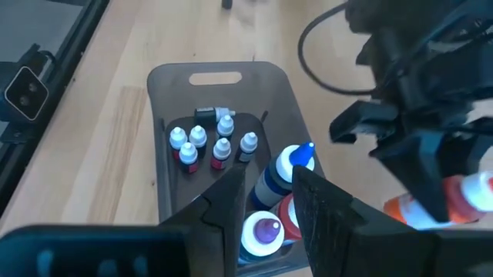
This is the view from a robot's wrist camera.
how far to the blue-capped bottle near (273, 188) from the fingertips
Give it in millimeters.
Around 110 millimeters, I'd say.
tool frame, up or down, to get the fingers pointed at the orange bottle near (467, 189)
It's down.
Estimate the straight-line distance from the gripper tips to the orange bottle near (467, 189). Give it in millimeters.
Estimated at 186 millimeters.
